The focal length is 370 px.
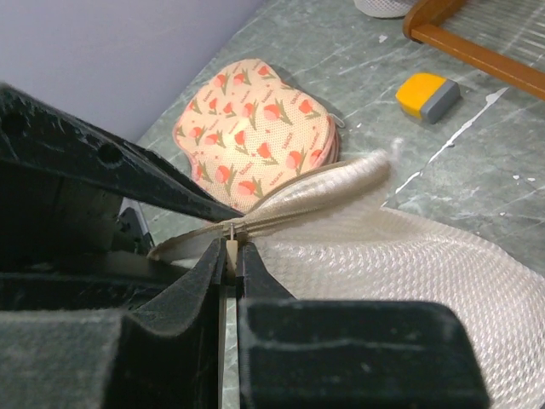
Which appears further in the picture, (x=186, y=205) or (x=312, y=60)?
(x=312, y=60)

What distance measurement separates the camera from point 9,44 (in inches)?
22.56

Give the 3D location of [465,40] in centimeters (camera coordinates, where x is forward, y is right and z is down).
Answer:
(39.3, 20.0, -17.1)

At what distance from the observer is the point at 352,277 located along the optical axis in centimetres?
15.3

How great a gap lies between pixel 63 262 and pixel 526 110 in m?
0.390

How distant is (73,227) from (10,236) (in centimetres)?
2.9

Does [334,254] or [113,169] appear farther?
[334,254]

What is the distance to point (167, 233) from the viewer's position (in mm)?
559

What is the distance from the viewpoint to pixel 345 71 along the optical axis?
1.641 ft

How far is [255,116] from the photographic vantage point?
506 mm

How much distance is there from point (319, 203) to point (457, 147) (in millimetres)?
264

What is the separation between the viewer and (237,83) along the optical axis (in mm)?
570

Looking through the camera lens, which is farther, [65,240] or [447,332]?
[65,240]

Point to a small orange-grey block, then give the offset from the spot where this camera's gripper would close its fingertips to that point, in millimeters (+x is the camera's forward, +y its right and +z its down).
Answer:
(427, 94), offset (237, 173, -131)

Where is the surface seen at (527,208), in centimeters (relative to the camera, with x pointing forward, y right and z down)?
(31.1, 20.7, 0.3)

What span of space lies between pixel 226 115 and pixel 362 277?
445mm

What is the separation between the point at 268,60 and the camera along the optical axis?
61.3cm

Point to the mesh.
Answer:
(410, 281)

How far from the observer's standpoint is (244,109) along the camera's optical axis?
0.528 m
